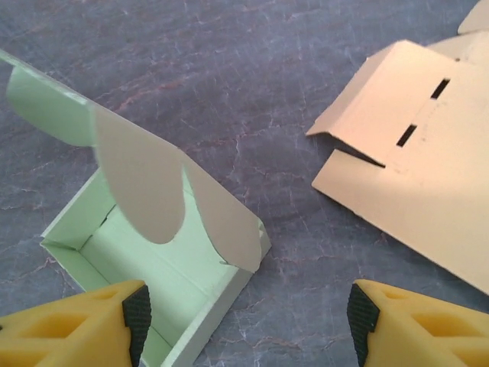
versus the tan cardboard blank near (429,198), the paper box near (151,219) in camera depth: closer
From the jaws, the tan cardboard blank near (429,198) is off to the right as seen in the photo.
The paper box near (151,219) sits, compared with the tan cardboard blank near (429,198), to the left in the photo.
